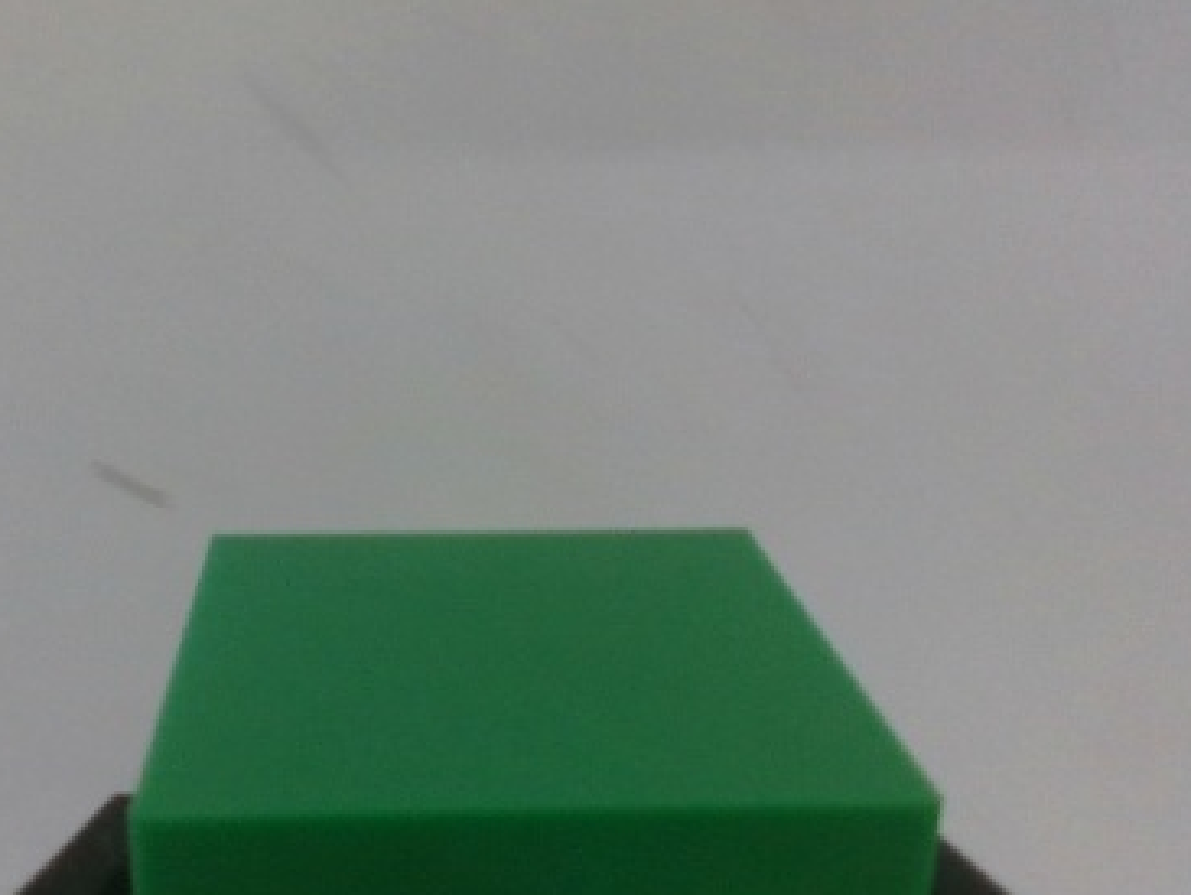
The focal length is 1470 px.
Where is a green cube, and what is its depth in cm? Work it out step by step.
Pixel: (538, 802)
Endpoints: (131, 818), (935, 818)
Apparent span = 935 - 131 = 804 px
True span ≈ 5.5 cm
Distance = focal length * true span / apparent span = 1470 * 5.5 / 804 = 10.1 cm
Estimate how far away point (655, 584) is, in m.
0.14
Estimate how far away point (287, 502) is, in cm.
23.8
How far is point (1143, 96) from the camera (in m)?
0.23
